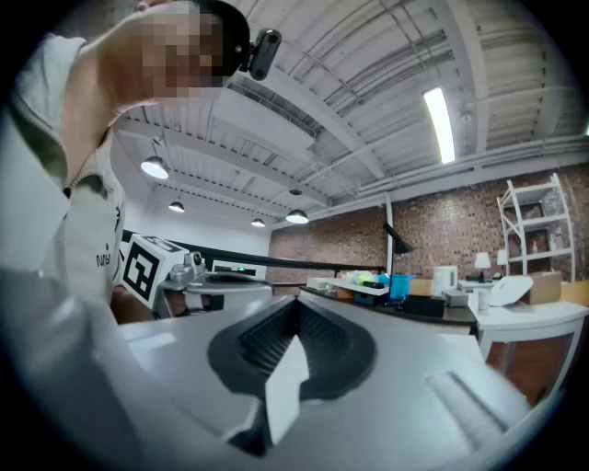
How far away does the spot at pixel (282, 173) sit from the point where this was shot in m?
3.29 m
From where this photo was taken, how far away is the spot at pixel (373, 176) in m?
2.85 m
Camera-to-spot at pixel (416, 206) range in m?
2.23 m
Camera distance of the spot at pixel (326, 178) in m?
3.32 m
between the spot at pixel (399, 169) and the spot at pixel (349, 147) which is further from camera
the spot at pixel (399, 169)
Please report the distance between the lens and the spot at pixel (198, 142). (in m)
2.15 m
